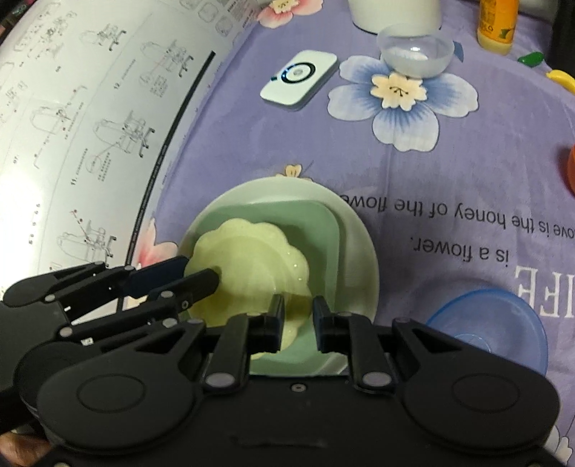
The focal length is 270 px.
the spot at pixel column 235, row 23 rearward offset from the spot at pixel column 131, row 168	7 centimeters.
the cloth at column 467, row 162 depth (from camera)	20 centimeters.
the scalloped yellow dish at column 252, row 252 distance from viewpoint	17 centimeters.
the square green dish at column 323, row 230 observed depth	21 centimeters.
